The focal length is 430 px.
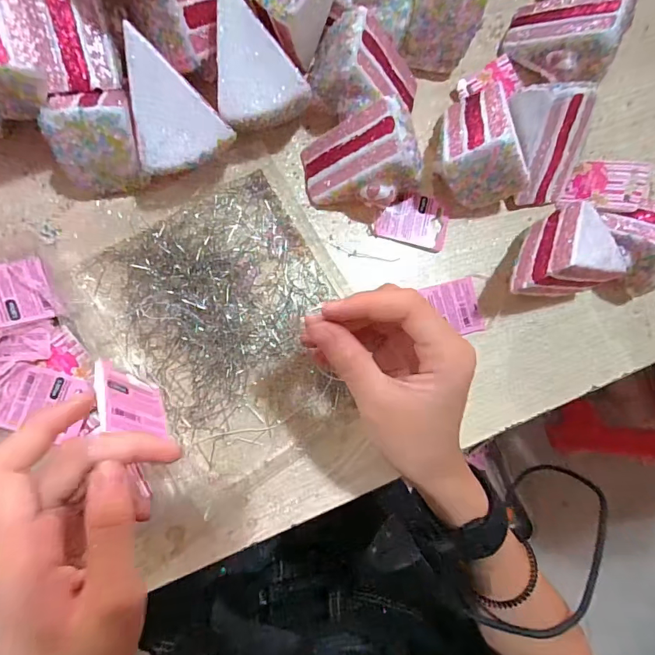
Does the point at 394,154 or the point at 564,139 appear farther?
the point at 564,139

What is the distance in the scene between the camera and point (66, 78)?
0.914 feet

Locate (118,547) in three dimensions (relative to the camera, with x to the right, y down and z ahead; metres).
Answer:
(-0.091, 0.095, 0.186)

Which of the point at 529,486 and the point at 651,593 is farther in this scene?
the point at 651,593

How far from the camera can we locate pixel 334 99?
32.6 centimetres

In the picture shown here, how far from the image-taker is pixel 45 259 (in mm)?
305

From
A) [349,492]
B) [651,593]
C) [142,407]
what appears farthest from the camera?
[651,593]

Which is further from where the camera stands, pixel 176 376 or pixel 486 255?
pixel 486 255

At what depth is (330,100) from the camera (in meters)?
0.33

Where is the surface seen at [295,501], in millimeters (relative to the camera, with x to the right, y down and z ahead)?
(-24, 131, 322)

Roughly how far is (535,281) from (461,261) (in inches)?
2.79

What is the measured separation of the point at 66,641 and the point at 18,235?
268 millimetres

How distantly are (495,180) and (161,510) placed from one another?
0.34 metres

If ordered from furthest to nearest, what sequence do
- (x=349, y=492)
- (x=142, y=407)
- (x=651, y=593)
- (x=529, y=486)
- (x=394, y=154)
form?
(x=651, y=593), (x=529, y=486), (x=349, y=492), (x=394, y=154), (x=142, y=407)

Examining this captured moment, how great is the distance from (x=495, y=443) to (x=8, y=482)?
1029mm

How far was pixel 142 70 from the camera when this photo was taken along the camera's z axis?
0.27 meters

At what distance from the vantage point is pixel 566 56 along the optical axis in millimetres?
349

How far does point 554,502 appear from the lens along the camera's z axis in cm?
100.7

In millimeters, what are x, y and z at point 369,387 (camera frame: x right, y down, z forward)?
(22, 31, 223)

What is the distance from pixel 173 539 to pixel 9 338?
7.04 inches

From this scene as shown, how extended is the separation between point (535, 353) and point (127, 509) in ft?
1.05

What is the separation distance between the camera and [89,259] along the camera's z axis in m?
0.32

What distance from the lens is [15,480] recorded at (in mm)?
173
